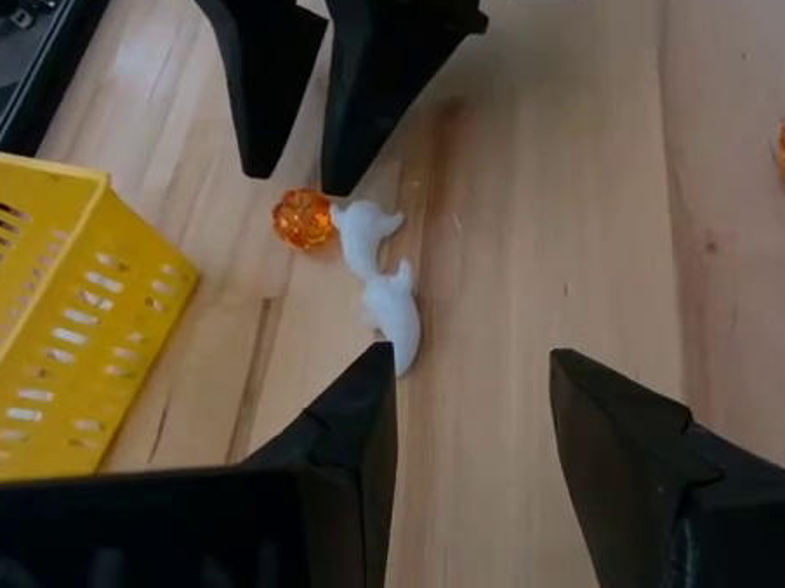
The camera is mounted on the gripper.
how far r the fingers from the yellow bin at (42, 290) 15.6 cm.
